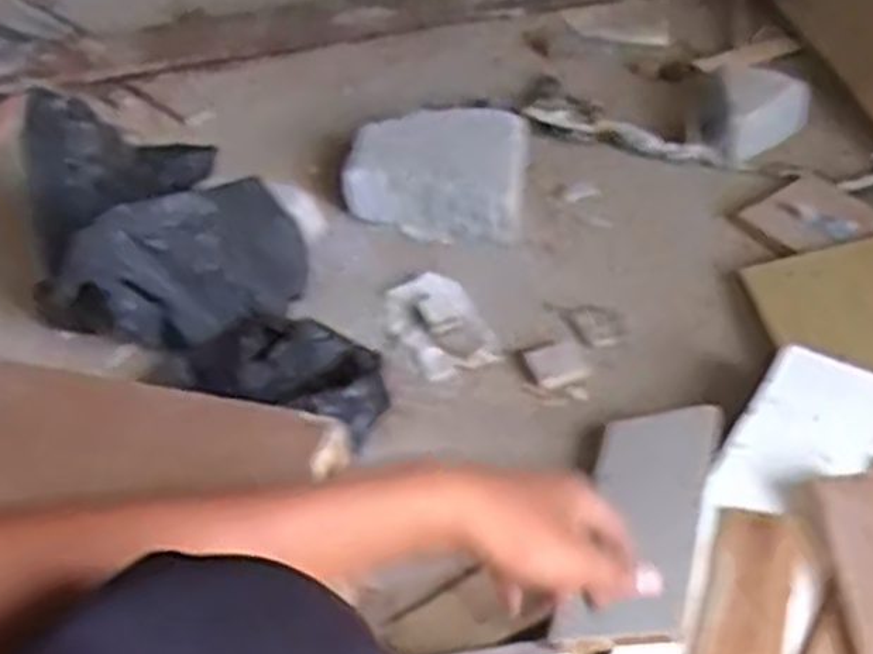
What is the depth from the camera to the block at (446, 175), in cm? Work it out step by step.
Edge pixels: (341, 175), (525, 175)
Physical size parallel to the image plane ≈ 22.0 cm
Apparent size = 525 - 341 = 184 px
Focal length ≈ 1060 px
Distance from the camera = focal length · physical size / apparent size = 1060 · 22.0 / 184 = 126.7 cm
